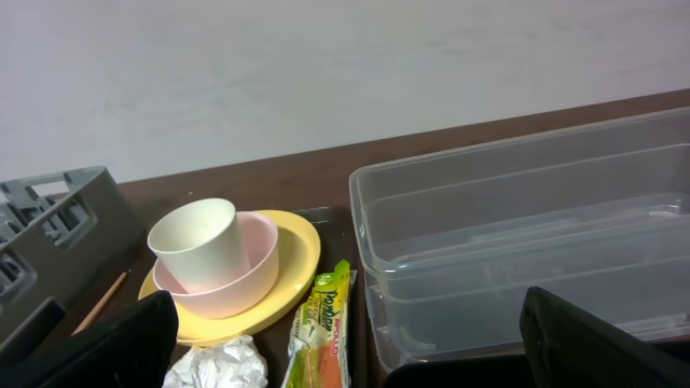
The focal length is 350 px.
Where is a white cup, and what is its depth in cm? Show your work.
Location: (199, 271)
Edges: (162, 260), (239, 232)
Apparent span = sqrt((239 - 162)^2 + (260 - 232)^2) = 82 px
Real span ≈ 6.4 cm
Distance = focal length * real span / apparent span = 350 * 6.4 / 82 = 27.3 cm
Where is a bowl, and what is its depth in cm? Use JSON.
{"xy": [217, 303], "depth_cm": 29.4}
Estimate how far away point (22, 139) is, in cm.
62.1
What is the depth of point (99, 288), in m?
0.39
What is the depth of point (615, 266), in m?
0.21
